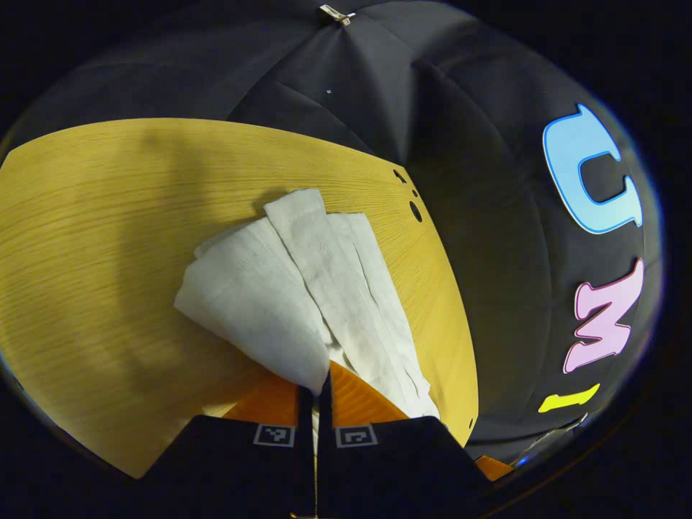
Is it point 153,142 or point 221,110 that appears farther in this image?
point 221,110

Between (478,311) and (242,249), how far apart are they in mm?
679

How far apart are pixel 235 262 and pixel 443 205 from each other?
60.2cm

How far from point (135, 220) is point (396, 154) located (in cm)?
68.2

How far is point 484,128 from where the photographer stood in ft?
1.24

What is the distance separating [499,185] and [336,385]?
565mm

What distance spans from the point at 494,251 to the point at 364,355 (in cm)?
51.5

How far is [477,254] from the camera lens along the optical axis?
554mm

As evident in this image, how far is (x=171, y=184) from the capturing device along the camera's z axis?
96 mm

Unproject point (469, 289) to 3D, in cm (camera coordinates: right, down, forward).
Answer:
(36.3, 9.5, 59.9)

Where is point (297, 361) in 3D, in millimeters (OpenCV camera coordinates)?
(-23, 59, 104)

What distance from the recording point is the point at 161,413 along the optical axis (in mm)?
56

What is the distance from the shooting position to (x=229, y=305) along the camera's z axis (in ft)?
0.33

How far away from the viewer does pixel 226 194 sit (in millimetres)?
127

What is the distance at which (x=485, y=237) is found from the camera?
20.42 inches

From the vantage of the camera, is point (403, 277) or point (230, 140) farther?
point (403, 277)

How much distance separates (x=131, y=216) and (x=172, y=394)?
0.10m

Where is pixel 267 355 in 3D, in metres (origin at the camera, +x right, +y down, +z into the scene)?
(-0.039, 0.055, 0.102)

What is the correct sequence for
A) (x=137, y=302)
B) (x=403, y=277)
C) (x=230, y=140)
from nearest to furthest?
(x=137, y=302)
(x=230, y=140)
(x=403, y=277)

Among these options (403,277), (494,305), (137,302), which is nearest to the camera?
(137,302)

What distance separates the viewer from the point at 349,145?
23.72 inches

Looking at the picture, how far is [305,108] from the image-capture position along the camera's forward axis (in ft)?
1.57
